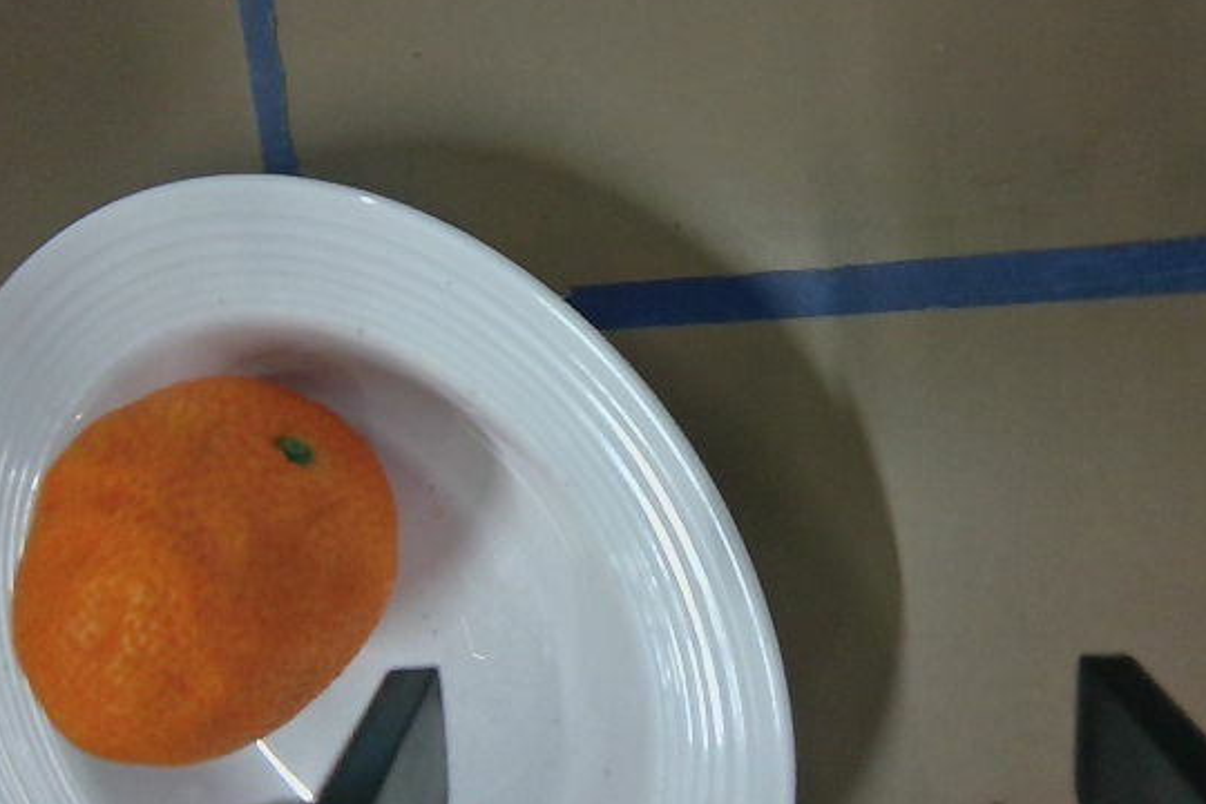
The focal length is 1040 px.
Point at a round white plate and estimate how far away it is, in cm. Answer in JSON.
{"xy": [579, 597], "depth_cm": 22.1}
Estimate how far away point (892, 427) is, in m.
0.204
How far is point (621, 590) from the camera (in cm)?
19.9
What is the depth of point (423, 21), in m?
0.224
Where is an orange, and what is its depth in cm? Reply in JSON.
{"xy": [213, 548], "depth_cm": 18.2}
